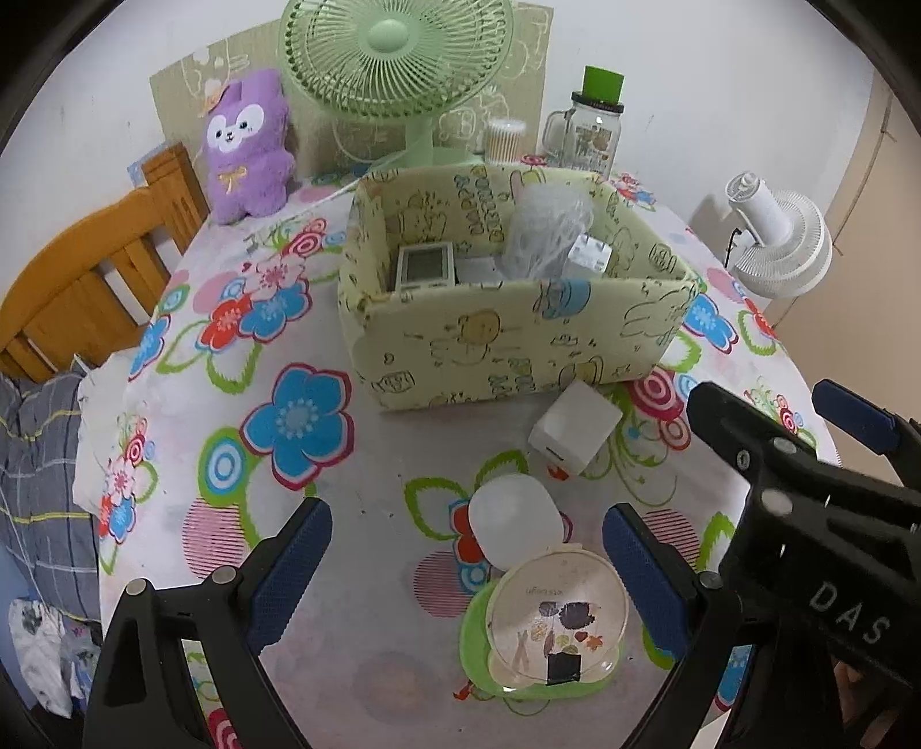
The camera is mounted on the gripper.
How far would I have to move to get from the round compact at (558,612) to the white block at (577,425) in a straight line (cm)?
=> Approximately 11 centimetres.
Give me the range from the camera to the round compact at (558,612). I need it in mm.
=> It's 146 millimetres away.
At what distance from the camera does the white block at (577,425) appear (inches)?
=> Depth: 8 inches.
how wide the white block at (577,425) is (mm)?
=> It's about 38 millimetres across.
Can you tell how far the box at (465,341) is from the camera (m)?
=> 0.17 metres, roughly.
